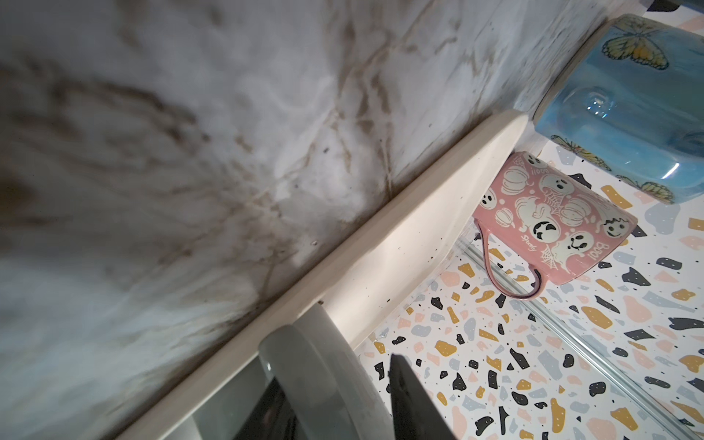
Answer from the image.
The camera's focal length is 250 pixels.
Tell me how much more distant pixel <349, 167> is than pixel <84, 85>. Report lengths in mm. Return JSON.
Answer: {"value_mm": 53}
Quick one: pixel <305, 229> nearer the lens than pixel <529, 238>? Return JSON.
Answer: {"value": true}
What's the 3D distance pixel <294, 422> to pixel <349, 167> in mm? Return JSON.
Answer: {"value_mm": 82}
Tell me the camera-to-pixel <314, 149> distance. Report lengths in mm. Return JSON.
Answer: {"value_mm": 71}
